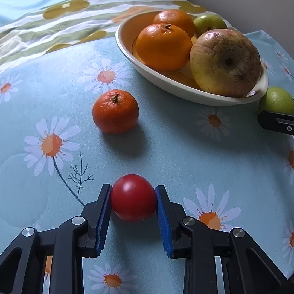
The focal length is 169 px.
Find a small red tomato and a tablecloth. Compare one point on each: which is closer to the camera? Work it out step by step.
Small red tomato: pixel (133, 197), depth ≈ 10.1 cm
Tablecloth: pixel (189, 157), depth ≈ 14.3 cm
Comparison: 10.1 < 14.3
Closer: small red tomato
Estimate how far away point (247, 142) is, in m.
0.151
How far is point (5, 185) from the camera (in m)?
0.124
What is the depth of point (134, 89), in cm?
17.1
